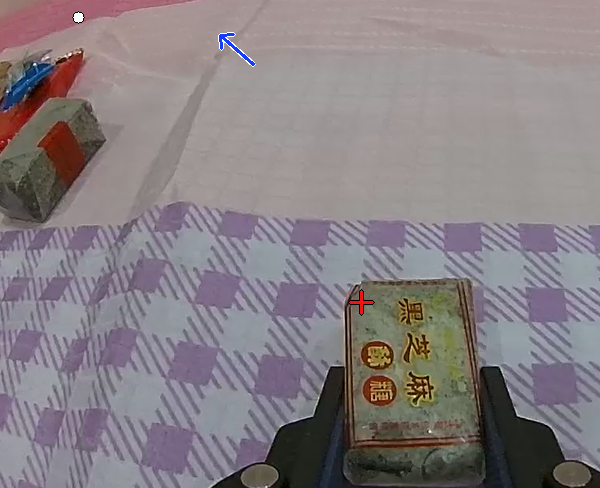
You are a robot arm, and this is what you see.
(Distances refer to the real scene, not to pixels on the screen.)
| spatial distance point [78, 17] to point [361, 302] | 43.9 centimetres |
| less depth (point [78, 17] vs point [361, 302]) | point [361, 302] |
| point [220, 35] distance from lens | 29.1 centimetres |
